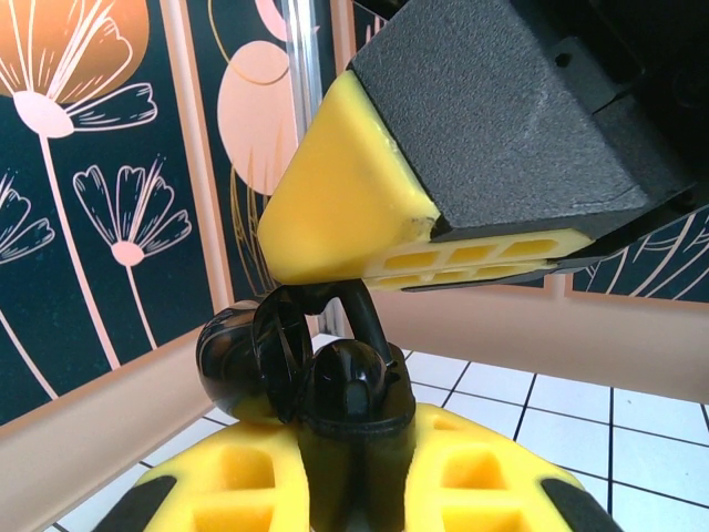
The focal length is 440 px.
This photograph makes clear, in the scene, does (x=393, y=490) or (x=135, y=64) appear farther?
(x=135, y=64)

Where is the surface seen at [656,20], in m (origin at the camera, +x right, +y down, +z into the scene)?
(0.054, -0.044, 0.076)

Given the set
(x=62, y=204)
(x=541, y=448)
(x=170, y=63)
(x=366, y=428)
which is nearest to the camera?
(x=366, y=428)

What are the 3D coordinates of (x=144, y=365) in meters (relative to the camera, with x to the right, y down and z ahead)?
(-0.273, 0.127, 0.571)

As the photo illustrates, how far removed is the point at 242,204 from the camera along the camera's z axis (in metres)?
0.704

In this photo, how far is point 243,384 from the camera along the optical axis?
72 mm

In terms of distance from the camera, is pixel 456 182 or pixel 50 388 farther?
pixel 50 388

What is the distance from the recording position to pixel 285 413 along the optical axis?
75 millimetres

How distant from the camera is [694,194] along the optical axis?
0.265 ft

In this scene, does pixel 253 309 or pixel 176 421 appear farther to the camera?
pixel 176 421

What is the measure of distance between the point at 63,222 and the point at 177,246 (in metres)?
0.150

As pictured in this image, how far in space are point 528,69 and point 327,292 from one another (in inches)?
2.26

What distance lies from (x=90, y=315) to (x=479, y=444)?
1.783 ft

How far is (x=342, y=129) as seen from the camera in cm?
7.8

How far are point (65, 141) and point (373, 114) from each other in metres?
0.515

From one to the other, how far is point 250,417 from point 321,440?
13 millimetres

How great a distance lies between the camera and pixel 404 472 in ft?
0.235

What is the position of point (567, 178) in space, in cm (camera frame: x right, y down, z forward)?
(3.5, -1.5, 7.1)

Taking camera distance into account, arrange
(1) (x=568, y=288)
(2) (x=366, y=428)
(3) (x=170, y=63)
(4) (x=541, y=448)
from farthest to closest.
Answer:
(1) (x=568, y=288) > (3) (x=170, y=63) > (4) (x=541, y=448) > (2) (x=366, y=428)

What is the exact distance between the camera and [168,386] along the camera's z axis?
0.605 metres

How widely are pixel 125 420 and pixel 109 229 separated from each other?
24.2 cm

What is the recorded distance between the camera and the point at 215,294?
66.9 cm

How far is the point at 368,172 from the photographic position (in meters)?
0.076
